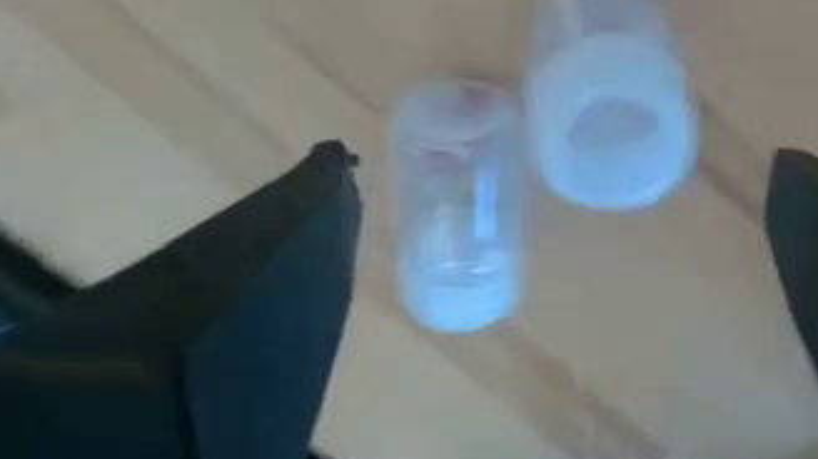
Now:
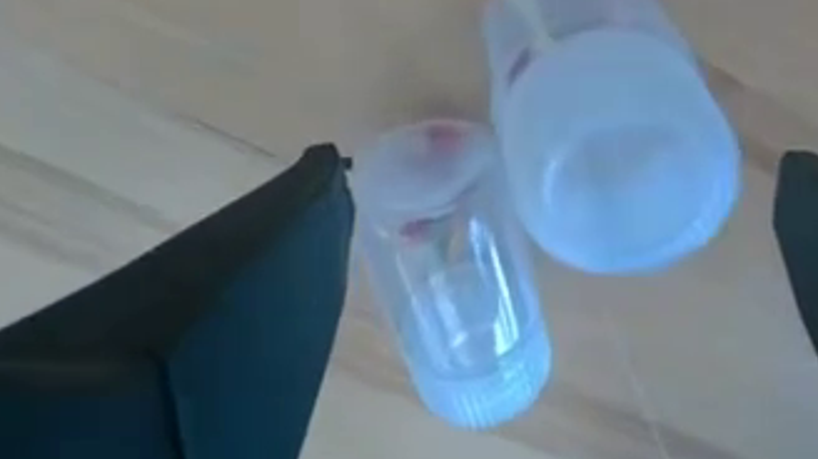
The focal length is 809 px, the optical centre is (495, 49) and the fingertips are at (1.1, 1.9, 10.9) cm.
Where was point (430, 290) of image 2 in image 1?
[434, 218]
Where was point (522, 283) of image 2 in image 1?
[512, 217]
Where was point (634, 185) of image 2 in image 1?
[618, 140]
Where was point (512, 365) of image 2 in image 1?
[487, 284]
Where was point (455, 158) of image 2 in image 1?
[481, 111]
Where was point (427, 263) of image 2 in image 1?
[438, 192]
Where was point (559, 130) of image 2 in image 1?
[573, 99]
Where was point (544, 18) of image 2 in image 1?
[580, 21]
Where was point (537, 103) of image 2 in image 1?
[560, 77]
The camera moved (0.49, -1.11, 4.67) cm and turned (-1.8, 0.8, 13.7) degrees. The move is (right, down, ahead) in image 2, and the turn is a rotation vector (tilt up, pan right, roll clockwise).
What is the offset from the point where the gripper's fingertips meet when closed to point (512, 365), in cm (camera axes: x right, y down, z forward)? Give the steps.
Match in image 1: (487, 284)
Lens distortion: small
With the camera's turn undone = (487, 284) rotated by (1.8, -0.8, -13.7) degrees = (528, 253)
Shift in y = 253 - 365 = -112 px
Pixels from centre = 253 - 49 = 204 px
Depth = (focal length * move down - pixels from centre * move ahead) / shift = (809 * (-1.11) - 204 * 4.67) / (-112) = (-897.99 - 952.68) / (-112) = -1850.67 / (-112) = 16.5 cm
Right of the camera = (x - centre x) * depth / focal length = (512 - 495) * 16.5 / 809 = 0.3 cm
Down from the camera = (y - centre y) * depth / focal length = (365 - 49) * 16.5 / 809 = 6.4 cm
Offset = (right, down, depth) - fingertips = (0.3, 6.4, 16.5) - (1.1, 1.9, 10.9) = (-0.8, 4.5, 5.6) cm
If I closed now, would that point be between the fingertips? no
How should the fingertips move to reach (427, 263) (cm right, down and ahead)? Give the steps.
Match in image 1: (438, 192)
Lens distortion: small
With the camera's turn undone = (438, 192) rotated by (1.8, -0.8, -13.7) degrees = (459, 177)
Shift in y = 177 - 263 = -86 px
Pixels from centre = 177 - 49 = 128 px
Depth = (focal length * move down - pixels from centre * move ahead) / shift = (809 * (-1.11) - 128 * 4.67) / (-86) = (-897.99 - 597.76) / (-86) = -1495.75 / (-86) = 17.4 cm
Right of the camera = (x - centre x) * depth / focal length = (427 - 495) * 17.4 / 809 = -1.5 cm
Down from the camera = (y - centre y) * depth / focal length = (263 - 49) * 17.4 / 809 = 4.6 cm
Offset = (right, down, depth) - fingertips = (-1.5, 4.6, 17.4) - (1.1, 1.9, 10.9) = (-2.6, 2.7, 6.5) cm
If I closed now, would that point be between the fingertips? no
